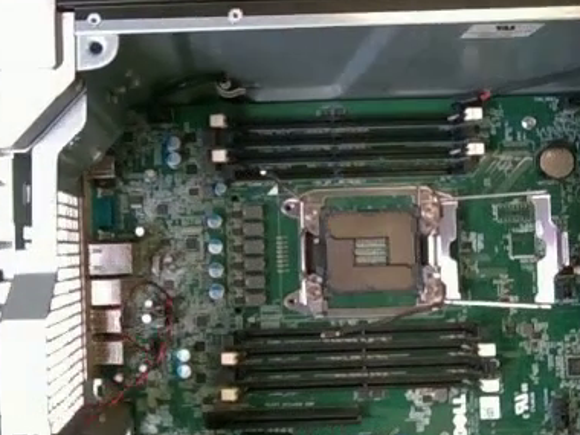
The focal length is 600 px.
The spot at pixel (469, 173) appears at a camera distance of 37.1 centimetres.
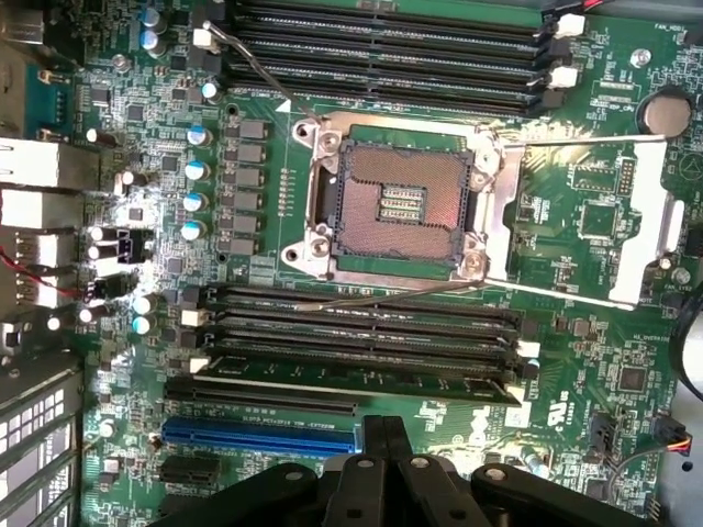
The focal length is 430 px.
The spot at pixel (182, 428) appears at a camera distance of 20.0 centimetres.
